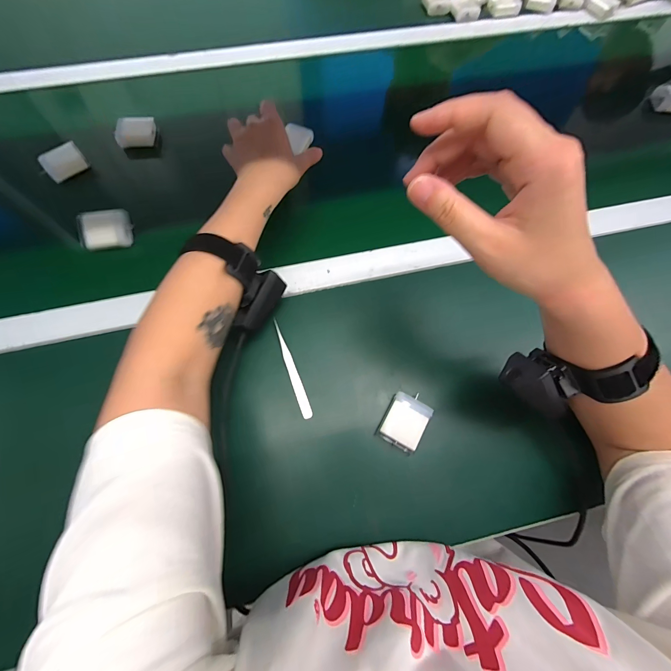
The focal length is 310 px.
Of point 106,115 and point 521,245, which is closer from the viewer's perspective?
point 521,245

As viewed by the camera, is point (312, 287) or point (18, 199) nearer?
point (312, 287)

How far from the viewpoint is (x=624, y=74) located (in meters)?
1.193

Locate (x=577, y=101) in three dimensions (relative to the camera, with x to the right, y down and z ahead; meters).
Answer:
(1.093, -1.057, 1.383)

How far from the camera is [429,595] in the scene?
0.791 ft

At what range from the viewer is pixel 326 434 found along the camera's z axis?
0.327 metres

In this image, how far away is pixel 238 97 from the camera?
4.217ft

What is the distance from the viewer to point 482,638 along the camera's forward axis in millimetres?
203

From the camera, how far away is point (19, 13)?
554mm

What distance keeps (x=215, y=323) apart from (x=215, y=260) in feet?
0.180

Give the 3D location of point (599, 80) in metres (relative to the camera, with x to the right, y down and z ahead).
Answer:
(1.094, -1.058, 1.268)

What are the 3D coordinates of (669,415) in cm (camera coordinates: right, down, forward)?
(27.0, 6.4, 24.7)

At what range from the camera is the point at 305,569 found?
0.250 meters

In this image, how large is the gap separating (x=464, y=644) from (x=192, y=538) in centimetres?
19.4

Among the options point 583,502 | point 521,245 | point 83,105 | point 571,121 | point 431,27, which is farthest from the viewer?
point 571,121

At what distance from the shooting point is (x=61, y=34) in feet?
1.965

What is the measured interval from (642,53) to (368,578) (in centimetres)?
185.1

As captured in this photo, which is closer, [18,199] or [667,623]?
[667,623]

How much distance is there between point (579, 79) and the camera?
1323 millimetres

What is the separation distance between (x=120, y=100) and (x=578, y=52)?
1.958 meters

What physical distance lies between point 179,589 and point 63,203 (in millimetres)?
1803

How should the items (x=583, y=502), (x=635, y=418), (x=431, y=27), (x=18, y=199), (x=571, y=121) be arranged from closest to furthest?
1. (x=635, y=418)
2. (x=583, y=502)
3. (x=431, y=27)
4. (x=18, y=199)
5. (x=571, y=121)

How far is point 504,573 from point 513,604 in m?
0.031
